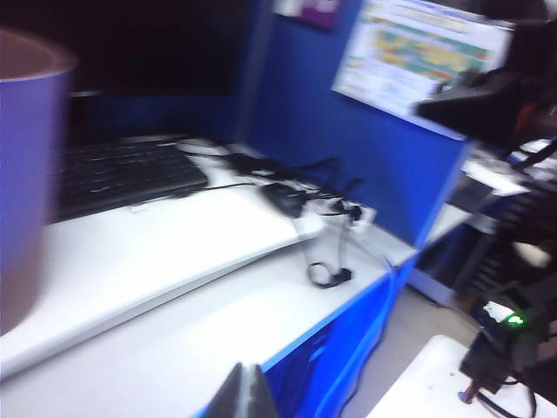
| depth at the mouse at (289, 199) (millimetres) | 723 |
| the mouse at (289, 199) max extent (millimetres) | 85 |
